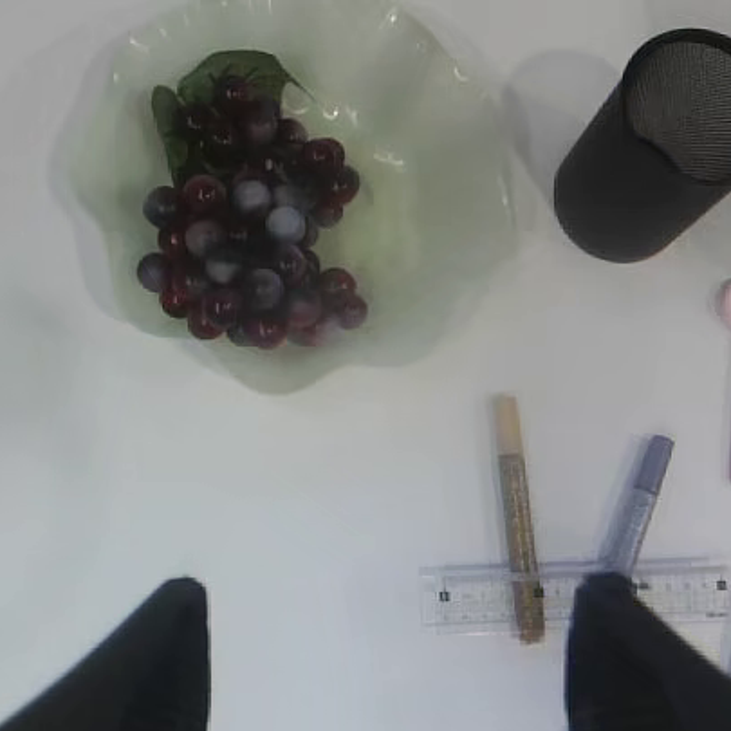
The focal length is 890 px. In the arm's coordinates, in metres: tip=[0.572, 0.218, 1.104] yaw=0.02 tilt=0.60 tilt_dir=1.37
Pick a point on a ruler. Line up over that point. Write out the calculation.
Ruler: pixel (468, 600)
Where the gripper would land: (282, 607)
Gap right in the image: about 0.095 m
Gap up in the image: about 0.004 m
Image right, in the arm's axes = (cos(yaw), sin(yaw)) = (cos(0.02), sin(0.02)) = (1.000, 0.020)
Image up, in the arm's axes = (-sin(yaw), cos(yaw)) = (-0.020, 1.000)
Move = gap right * image right + gap up * image up = 0.095 * (1.000, 0.020) + 0.004 * (-0.020, 1.000) = (0.095, 0.006) m
New position = tip + move = (0.572, 0.218) + (0.095, 0.006) = (0.667, 0.224) m
Distance to move = sqrt(0.095^2 + 0.006^2) = 0.095 m
Lined up to begin with (within 0.02 m)? 0.095 >= 0.02, so no
